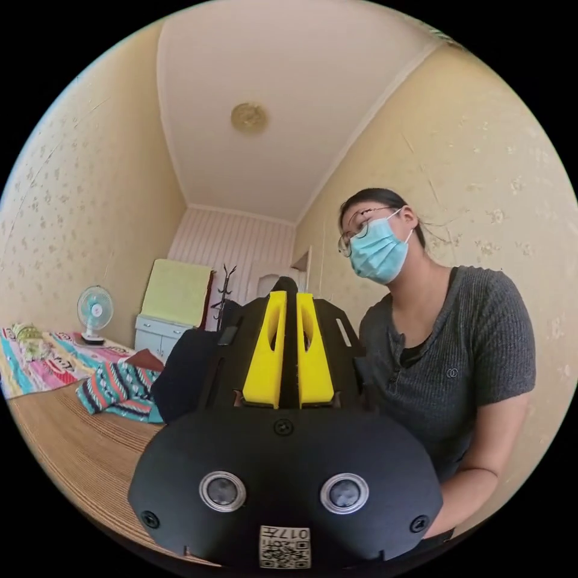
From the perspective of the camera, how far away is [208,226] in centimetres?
327.1

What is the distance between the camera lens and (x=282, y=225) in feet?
12.369

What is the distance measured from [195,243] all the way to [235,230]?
88.5cm

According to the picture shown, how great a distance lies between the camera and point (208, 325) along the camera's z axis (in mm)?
2906

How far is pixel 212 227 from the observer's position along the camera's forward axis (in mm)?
3292

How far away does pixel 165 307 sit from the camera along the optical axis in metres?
2.443

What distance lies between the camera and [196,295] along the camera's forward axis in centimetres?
266.5

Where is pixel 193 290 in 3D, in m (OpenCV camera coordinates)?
(-1.688, -0.080, 2.658)

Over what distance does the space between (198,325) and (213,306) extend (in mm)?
480

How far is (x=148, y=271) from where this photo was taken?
238.1 cm

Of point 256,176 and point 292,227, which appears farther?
point 292,227

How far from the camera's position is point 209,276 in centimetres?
278.4

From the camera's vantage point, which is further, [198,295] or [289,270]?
[289,270]

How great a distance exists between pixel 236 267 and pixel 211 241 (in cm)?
79.7

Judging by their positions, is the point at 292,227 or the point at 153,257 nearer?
the point at 153,257

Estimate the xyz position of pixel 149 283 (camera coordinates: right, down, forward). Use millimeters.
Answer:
(-2555, -213, 2420)

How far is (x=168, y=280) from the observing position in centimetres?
253.3

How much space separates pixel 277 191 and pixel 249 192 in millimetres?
552

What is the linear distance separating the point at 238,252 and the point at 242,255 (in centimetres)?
12.0

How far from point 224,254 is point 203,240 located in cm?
57.0

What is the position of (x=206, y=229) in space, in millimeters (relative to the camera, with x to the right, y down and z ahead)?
(-1826, -1419, 3252)
